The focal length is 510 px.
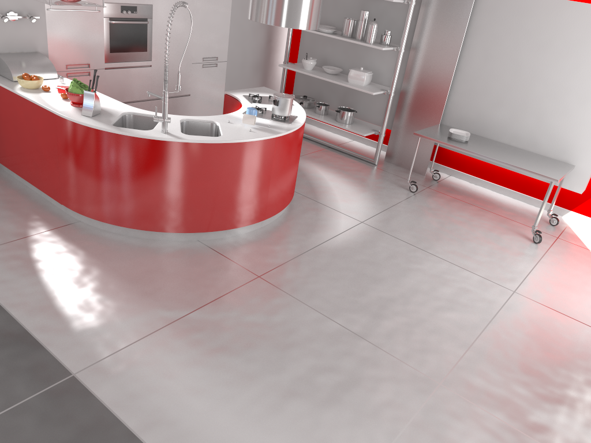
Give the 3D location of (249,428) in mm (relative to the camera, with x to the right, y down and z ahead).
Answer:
(-235, 1065, 2627)

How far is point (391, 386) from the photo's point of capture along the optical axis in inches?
120

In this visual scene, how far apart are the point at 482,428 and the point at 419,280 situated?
4.85ft

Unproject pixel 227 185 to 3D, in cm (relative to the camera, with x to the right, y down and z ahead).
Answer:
(-54, -29, 406)

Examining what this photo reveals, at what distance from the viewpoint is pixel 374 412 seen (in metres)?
2.85

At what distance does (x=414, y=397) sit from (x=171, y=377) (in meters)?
1.40

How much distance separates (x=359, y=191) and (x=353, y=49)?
2128mm

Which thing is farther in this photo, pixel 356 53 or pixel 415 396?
pixel 356 53

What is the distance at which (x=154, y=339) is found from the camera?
10.2 feet

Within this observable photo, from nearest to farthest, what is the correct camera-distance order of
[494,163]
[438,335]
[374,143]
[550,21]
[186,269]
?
[438,335] < [186,269] < [550,21] < [494,163] < [374,143]

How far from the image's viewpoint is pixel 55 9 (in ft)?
12.3

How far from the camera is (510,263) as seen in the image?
4.67m

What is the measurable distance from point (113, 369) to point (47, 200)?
223 cm

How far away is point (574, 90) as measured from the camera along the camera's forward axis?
523 cm

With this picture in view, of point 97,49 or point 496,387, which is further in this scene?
point 97,49

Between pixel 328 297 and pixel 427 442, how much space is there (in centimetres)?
130

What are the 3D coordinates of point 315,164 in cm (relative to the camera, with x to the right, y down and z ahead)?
(24, -70, 626)

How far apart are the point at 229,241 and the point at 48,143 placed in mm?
1644

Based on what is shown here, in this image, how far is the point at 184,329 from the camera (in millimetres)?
3231

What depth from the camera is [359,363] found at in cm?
318

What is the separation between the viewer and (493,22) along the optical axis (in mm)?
5526

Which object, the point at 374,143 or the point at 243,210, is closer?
the point at 243,210

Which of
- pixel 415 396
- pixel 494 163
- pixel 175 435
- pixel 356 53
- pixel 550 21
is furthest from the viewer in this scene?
pixel 356 53
